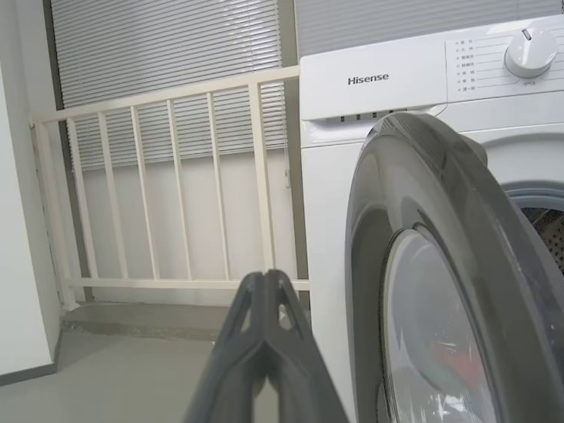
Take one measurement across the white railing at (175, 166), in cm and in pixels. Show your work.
True size ≈ 67.5 cm
Opposite edges: (164, 89), (195, 289)
Size in the image = sqrt((195 - 164)^2 + (289 - 89)^2) = 202 px
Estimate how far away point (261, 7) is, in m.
1.124
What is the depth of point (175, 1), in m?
1.203
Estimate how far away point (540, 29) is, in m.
0.428
